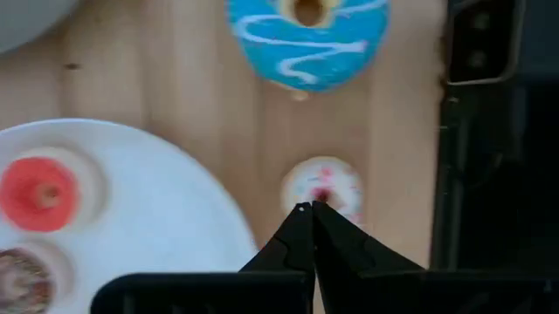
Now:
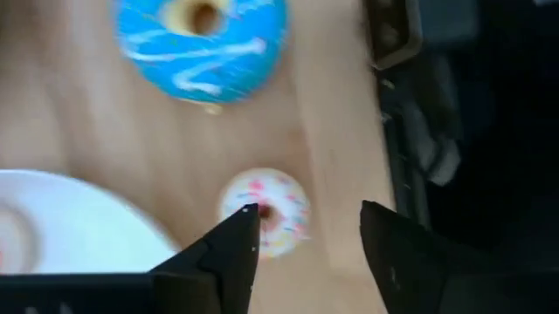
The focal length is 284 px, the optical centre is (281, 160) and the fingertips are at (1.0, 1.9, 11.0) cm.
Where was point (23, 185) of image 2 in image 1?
[102, 135]
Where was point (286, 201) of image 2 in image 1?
[349, 191]
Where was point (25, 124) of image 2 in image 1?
[109, 76]
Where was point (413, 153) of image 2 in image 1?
[459, 166]
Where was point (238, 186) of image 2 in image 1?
[310, 170]
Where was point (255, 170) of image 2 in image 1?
[323, 158]
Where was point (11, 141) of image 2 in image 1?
[93, 91]
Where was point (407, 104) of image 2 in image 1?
[466, 120]
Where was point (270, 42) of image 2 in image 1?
[369, 44]
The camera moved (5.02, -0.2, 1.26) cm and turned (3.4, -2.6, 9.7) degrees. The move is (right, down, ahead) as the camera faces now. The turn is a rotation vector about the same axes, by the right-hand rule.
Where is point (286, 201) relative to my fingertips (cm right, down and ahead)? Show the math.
In image 1: (349, 191)
Lens distortion: small
Without the rotation = (349, 191) rotated by (-3.4, 2.6, -9.7) degrees = (369, 195)
Shift in x = 369 - 286 = 83 px
Pixels from centre = 369 - 281 = 88 px
Depth = (focal length × move right - pixels from centre × move ahead) / shift = (284 × 5.02 - 88 × 1.26) / 83 = (1425.68 - 110.88) / 83 = 1314.8 / 83 = 15.8 cm
Right of the camera = (x - centre x) × depth / focal length = (286 - 281) × 15.8 / 284 = 0.3 cm
Down from the camera = (y - centre y) × depth / focal length = (201 - 160) × 15.8 / 284 = 2.3 cm
Offset = (right, down, depth) - fingertips = (0.3, 2.3, 15.8) - (1.0, 1.9, 11.0) = (-0.7, 0.4, 4.8) cm
Would closing now pinch that exact spot? no
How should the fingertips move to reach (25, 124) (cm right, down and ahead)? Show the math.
In image 1: (109, 76)
Lens distortion: small
Without the rotation = (109, 76) rotated by (-3.4, 2.6, -9.7) degrees = (118, 124)
Shift in x = 118 - 25 = 93 px
Pixels from centre = 118 - 281 = -163 px
Depth = (focal length × move right - pixels from centre × move ahead) / shift = (284 × 5.02 - (-163) × 1.26) / 93 = (1425.68 - (-205.38)) / 93 = 1631.06 / 93 = 17.5 cm
Right of the camera ≈ -16.0 cm
Down from the camera ≈ -2.3 cm
Offset = (right, down, depth) - fingertips = (-16.0, -2.3, 17.5) - (1.0, 1.9, 11.0) = (-17.0, -4.2, 6.5) cm
Would closing now pinch that exact spot? no
